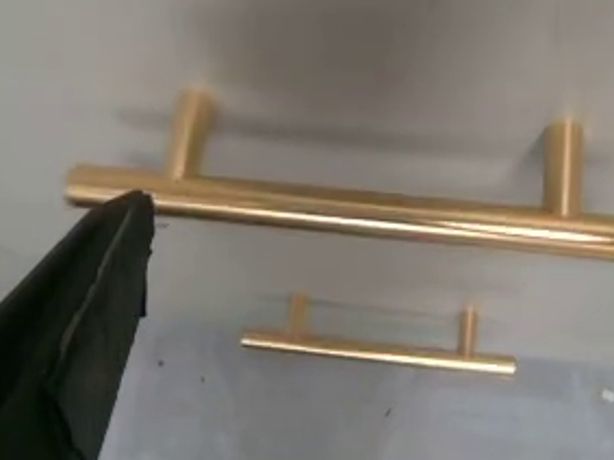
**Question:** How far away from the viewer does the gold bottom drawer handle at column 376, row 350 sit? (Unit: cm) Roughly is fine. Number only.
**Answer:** 38

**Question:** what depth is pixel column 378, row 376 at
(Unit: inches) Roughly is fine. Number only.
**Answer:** 23

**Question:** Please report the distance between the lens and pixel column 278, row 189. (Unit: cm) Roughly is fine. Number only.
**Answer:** 18

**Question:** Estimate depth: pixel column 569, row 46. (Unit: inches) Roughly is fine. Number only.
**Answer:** 6

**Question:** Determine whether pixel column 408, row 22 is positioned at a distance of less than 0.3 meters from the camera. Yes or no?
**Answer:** Yes

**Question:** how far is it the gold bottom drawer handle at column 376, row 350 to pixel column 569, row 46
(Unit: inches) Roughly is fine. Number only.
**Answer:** 10

